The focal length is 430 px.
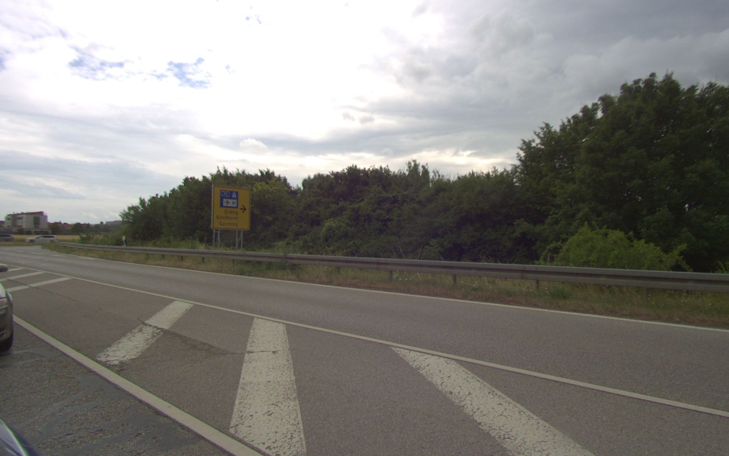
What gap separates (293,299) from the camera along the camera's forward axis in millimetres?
9520

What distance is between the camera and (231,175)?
36250 mm

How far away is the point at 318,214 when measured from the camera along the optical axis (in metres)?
27.3

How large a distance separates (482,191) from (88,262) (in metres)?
21.6

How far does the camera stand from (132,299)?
31.3 ft

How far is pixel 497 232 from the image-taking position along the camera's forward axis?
21989 millimetres

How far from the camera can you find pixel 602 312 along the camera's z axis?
7620 mm

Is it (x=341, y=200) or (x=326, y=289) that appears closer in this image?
(x=326, y=289)

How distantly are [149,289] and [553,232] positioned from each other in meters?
16.4

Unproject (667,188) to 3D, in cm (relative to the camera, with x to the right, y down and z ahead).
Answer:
(1063, -134, 1528)

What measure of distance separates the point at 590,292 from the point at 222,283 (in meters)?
9.62

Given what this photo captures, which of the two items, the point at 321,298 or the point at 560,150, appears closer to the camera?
the point at 321,298

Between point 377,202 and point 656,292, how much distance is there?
19.8 m

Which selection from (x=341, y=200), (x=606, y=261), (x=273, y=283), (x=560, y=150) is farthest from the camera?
(x=341, y=200)

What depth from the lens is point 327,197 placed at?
31.3 meters

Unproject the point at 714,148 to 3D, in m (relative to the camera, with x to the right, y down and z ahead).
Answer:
(13.17, -2.91, 16.42)

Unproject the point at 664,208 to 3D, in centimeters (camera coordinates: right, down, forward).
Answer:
(1218, -77, 1766)

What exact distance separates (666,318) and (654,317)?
0.53 ft

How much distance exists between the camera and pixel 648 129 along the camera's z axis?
15626mm

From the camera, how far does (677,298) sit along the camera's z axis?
7904 millimetres

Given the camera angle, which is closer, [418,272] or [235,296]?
[235,296]

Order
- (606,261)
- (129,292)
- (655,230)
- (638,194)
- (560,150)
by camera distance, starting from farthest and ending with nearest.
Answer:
(560,150) > (638,194) > (655,230) > (129,292) > (606,261)

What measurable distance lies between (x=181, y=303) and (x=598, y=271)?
27.5 feet
